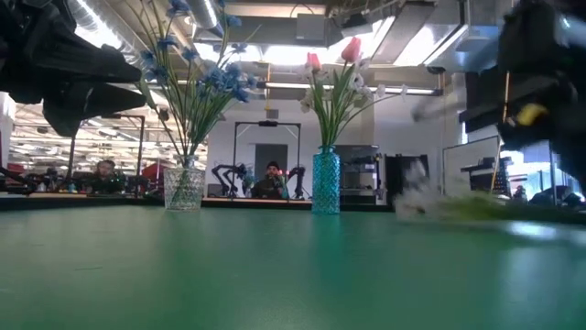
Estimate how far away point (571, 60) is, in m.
0.300
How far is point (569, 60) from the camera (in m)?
0.300
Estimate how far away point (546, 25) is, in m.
0.281
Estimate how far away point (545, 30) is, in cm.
28.1
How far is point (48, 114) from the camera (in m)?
0.312
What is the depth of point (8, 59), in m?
0.244
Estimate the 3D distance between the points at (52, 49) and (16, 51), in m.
0.024
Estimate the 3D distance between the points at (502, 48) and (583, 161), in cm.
14.1
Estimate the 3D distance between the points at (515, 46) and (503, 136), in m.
0.101
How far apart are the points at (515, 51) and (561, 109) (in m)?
0.081
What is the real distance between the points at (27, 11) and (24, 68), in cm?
4.5
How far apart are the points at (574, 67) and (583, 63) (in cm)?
0.8
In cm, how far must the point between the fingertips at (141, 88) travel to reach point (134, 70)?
2.5
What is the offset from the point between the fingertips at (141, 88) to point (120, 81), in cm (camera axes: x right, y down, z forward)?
-0.6, 0.0, -2.6
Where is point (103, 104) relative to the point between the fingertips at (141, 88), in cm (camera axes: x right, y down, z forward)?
-4.1, 1.4, 0.5
